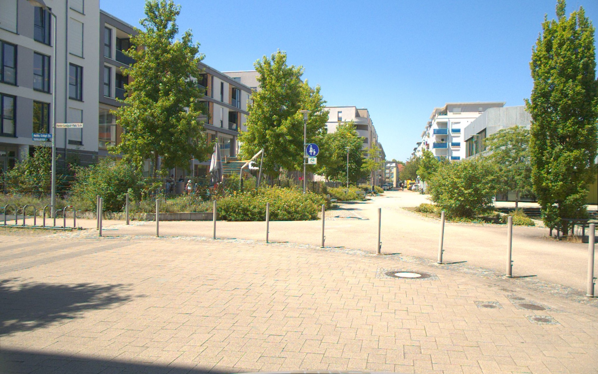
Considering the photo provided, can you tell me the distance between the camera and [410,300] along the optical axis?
6649mm

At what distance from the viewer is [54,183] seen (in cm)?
2111

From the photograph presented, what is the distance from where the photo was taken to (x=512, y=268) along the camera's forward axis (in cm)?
845

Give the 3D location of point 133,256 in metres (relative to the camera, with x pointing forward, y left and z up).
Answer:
(10.24, 3.48, -1.41)

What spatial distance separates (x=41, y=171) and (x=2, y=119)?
9.60 meters

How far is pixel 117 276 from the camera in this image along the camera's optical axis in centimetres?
815

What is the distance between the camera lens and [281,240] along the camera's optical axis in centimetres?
1304

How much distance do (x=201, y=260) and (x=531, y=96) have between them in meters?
10.8

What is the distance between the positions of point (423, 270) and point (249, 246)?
14.7ft

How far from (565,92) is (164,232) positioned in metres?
12.0

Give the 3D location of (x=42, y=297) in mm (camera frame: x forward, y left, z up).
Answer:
(6775, 3521, -1460)

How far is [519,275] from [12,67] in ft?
100

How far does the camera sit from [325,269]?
9.01 m

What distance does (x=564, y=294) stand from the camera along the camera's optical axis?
279 inches

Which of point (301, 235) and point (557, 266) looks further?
point (301, 235)

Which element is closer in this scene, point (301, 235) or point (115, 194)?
point (301, 235)

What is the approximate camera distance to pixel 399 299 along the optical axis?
6637 millimetres

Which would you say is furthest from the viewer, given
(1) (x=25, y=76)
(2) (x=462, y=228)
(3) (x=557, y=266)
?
(1) (x=25, y=76)

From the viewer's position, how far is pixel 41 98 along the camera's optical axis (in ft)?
101

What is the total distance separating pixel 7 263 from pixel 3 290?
8.01ft

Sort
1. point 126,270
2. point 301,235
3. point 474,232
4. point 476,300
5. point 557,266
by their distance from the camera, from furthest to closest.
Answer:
point 474,232, point 301,235, point 557,266, point 126,270, point 476,300

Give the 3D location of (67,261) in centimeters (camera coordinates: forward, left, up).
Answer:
(972, 456, -142)
